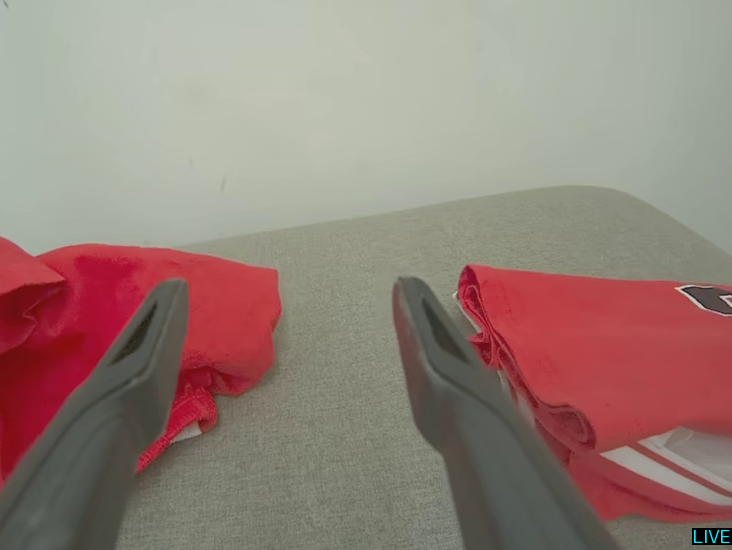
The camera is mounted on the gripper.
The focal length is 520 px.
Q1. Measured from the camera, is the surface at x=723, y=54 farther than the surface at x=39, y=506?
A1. Yes.

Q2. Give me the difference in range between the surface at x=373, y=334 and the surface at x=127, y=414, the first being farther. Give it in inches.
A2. 10.7in.

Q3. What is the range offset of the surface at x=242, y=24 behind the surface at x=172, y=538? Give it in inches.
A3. 10.9in.

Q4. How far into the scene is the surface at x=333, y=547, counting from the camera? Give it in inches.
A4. 9.7in.

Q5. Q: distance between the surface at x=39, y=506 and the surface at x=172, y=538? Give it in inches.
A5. 8.6in.

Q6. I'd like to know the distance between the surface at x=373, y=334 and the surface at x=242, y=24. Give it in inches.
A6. 14.9in.

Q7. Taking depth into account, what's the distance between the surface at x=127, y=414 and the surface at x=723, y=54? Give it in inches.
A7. 30.5in.

